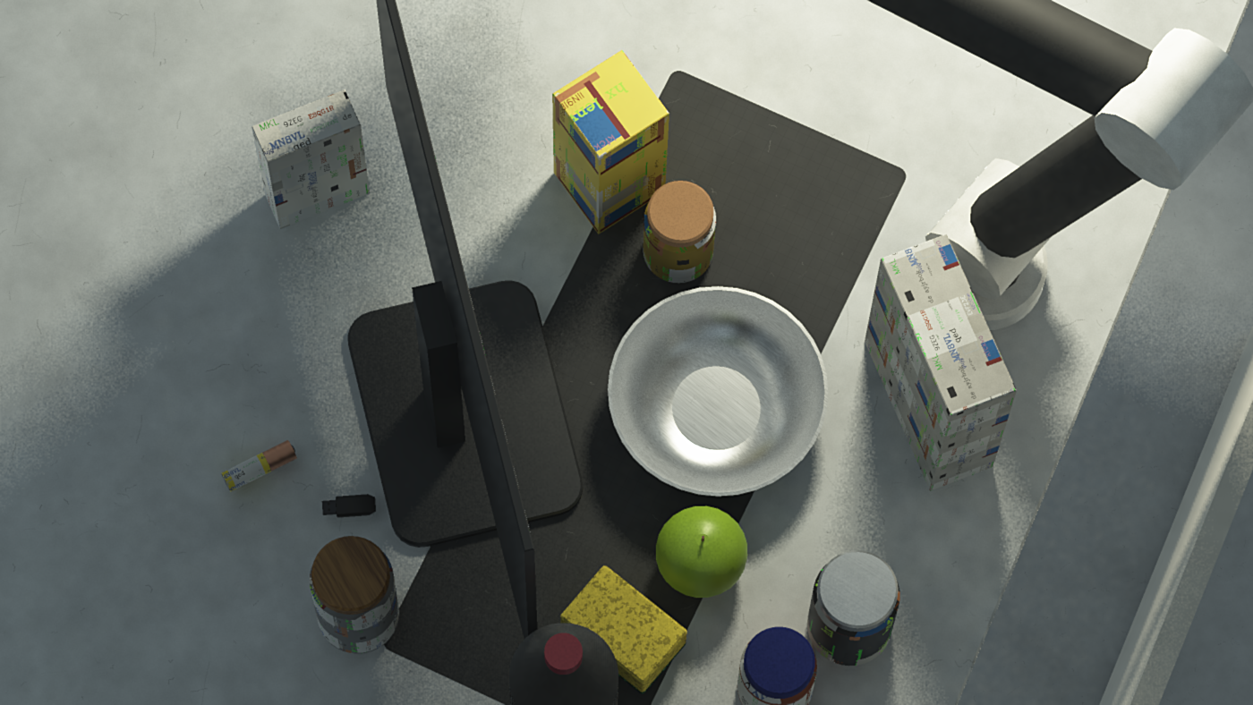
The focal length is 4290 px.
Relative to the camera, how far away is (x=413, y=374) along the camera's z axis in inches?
147.92

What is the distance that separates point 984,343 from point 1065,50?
0.393 metres

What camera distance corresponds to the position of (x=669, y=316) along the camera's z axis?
3.750m

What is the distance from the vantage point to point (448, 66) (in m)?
3.861

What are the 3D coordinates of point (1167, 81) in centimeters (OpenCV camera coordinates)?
(40.2, -20.1, 318.9)

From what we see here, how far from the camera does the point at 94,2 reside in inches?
152.65

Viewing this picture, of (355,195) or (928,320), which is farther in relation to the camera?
(355,195)

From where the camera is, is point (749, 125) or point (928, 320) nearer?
point (928, 320)

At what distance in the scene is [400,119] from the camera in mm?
3587

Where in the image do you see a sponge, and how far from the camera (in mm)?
(627, 627), 3655 mm

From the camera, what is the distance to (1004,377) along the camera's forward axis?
354.3cm

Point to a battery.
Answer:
(259, 465)

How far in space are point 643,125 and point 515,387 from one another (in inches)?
10.79

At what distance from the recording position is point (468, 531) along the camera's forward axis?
3712 millimetres

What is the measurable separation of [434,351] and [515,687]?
0.928 feet

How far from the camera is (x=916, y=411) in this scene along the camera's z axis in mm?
3670

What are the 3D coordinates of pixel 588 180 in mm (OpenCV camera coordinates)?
(-33, -149, 3719)

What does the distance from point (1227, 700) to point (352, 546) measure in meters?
1.407
